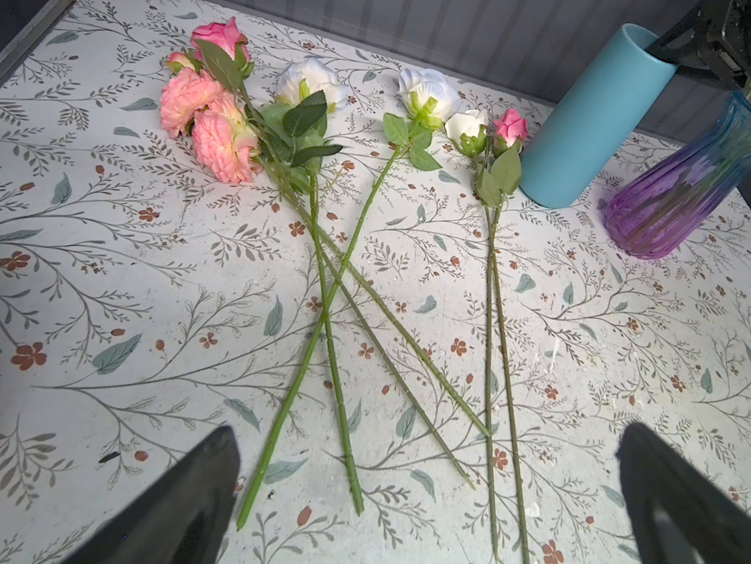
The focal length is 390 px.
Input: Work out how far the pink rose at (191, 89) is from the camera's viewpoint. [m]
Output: around 0.375 metres
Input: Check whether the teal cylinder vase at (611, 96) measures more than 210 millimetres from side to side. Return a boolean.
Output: false
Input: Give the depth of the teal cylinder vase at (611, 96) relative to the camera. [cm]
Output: around 43.2 centimetres
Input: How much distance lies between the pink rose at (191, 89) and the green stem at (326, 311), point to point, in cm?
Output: around 24.0 centimetres
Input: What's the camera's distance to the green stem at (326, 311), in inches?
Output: around 13.4 inches
